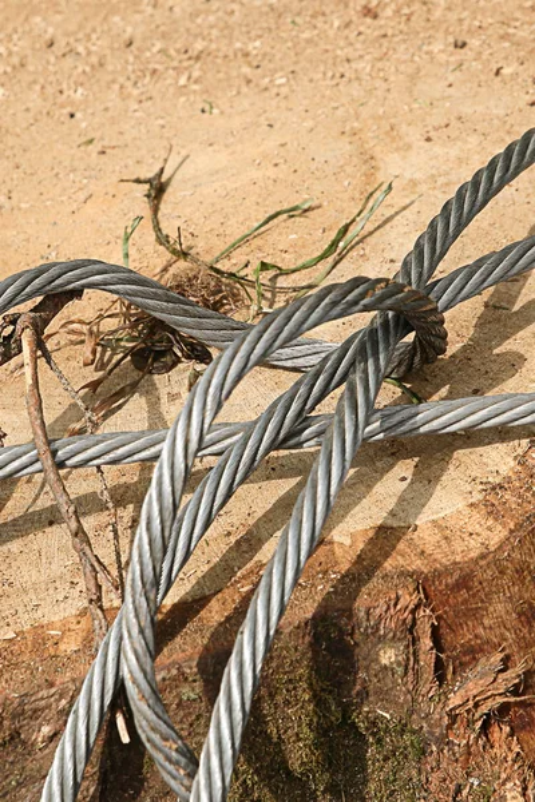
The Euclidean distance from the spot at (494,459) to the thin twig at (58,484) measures 23.5 centimeters.
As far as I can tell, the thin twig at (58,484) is 75.0 centimeters from the camera.
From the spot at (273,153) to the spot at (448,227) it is 28.6 centimeters.
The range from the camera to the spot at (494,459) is 80.6 centimeters.
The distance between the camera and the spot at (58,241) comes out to 105.0 centimeters.
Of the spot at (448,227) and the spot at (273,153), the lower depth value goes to the spot at (448,227).
